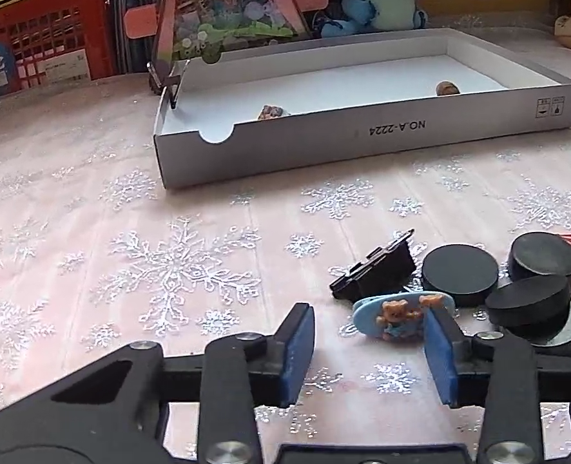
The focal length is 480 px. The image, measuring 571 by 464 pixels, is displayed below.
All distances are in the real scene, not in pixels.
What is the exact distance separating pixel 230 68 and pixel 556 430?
1.446 ft

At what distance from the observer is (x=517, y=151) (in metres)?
0.292

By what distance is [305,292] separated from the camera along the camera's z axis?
206 mm

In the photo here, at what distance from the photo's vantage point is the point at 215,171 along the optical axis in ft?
0.945

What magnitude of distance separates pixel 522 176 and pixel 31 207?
0.321 metres

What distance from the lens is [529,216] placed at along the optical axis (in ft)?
0.752

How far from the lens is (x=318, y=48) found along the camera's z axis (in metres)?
0.477

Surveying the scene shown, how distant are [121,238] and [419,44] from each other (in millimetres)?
393

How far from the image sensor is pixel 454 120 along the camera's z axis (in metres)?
0.296

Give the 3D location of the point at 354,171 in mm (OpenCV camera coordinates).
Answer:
(41, -37, 288)

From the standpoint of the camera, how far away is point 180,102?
0.432 m

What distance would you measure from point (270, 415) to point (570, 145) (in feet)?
0.905

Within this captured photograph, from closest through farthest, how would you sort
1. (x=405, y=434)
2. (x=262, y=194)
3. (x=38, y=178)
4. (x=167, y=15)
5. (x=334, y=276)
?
(x=405, y=434) < (x=334, y=276) < (x=262, y=194) < (x=38, y=178) < (x=167, y=15)

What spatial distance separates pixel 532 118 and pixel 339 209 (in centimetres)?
16.8

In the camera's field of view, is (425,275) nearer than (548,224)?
Yes

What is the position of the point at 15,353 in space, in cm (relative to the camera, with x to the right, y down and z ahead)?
(-12.3, 5.5, 18.6)

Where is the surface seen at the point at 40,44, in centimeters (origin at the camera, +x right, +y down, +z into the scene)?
(-32.0, -22.4, 52.0)

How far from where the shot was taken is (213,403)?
78 mm

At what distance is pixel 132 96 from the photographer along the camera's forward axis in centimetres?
48.0

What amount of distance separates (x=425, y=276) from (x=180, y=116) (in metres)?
0.276

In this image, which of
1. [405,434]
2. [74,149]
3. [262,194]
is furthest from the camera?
[74,149]

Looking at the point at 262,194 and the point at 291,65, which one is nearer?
the point at 262,194

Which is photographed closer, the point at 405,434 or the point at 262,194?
the point at 405,434
